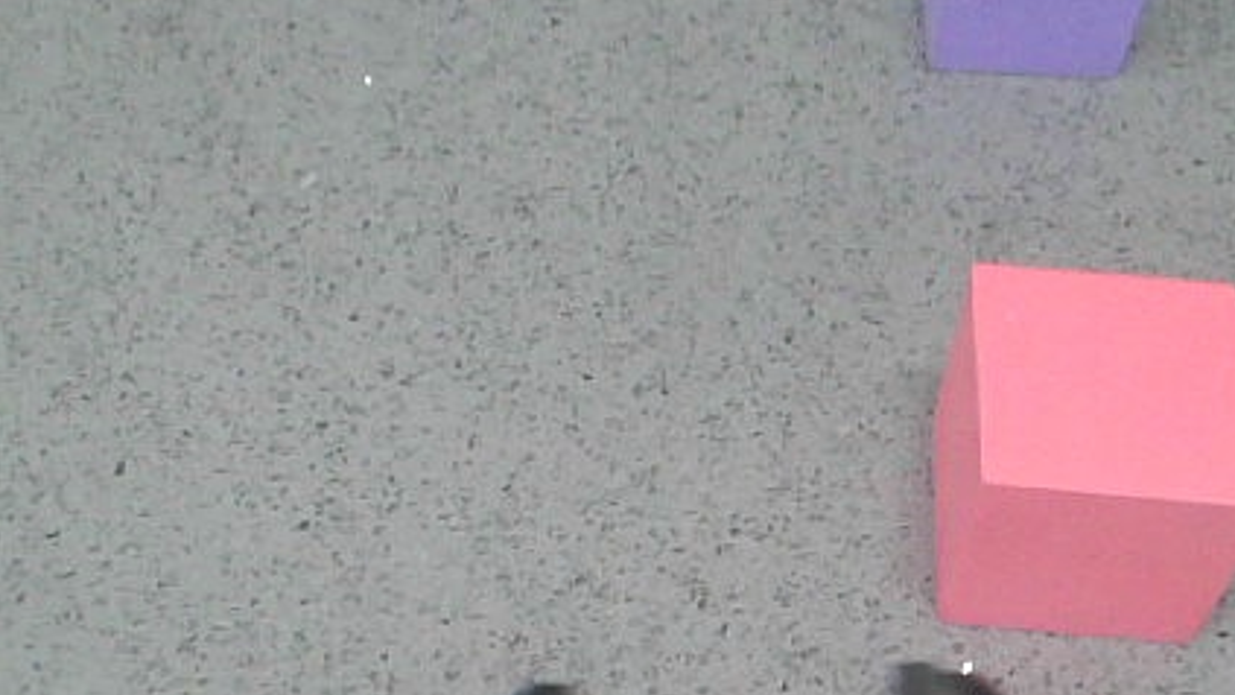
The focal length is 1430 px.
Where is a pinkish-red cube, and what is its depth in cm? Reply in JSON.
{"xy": [1105, 480], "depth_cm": 28.9}
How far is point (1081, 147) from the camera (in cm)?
43.5
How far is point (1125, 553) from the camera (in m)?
0.306
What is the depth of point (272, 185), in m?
0.408
